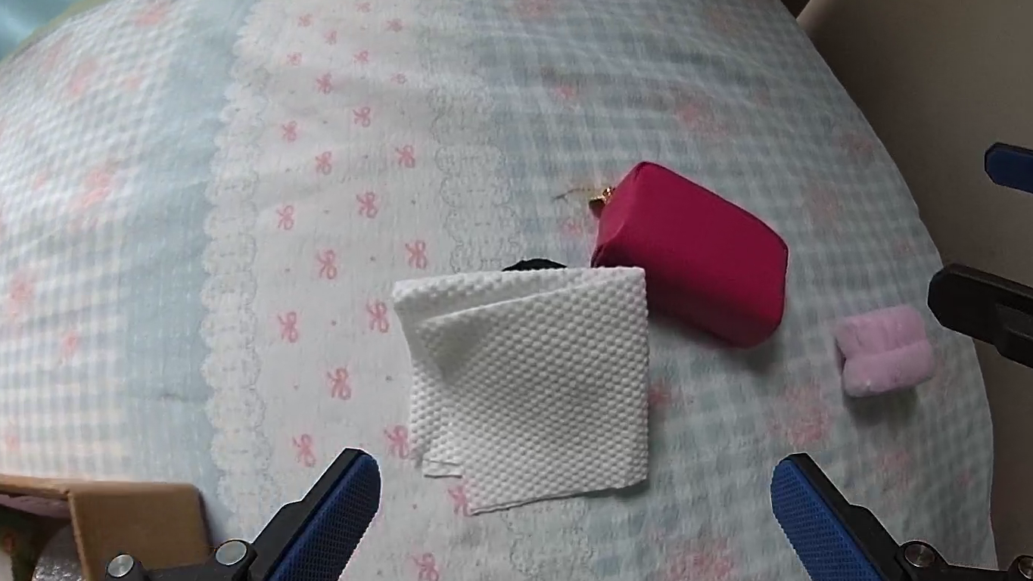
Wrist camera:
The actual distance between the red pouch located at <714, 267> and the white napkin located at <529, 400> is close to 108 mm.
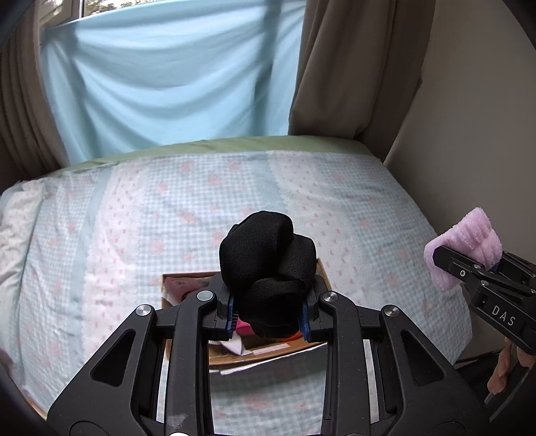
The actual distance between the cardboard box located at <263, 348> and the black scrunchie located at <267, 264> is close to 334 mm.
